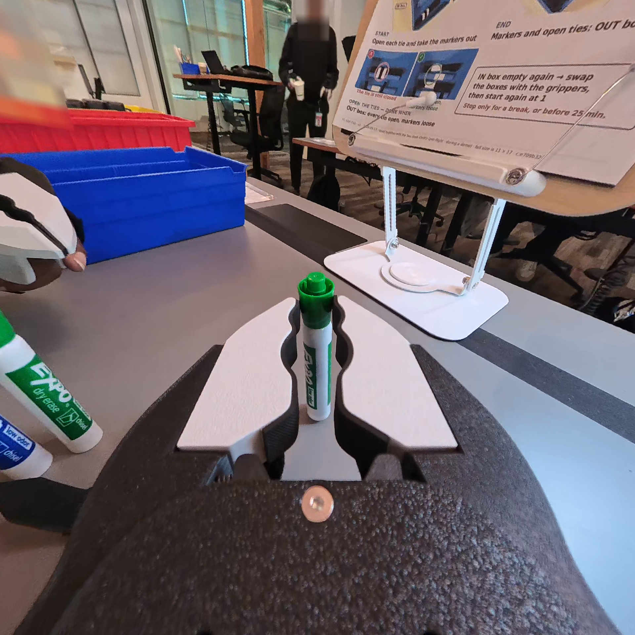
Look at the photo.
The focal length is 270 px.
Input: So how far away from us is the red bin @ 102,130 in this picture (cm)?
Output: 61.7 cm or so.
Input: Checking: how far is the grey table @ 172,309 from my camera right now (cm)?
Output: About 29.9 cm.
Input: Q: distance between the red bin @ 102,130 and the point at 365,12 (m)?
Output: ~0.642 m
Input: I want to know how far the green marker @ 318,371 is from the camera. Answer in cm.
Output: Estimated at 16.7 cm.
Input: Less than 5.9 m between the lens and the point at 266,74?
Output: Yes
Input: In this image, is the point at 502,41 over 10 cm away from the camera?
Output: Yes
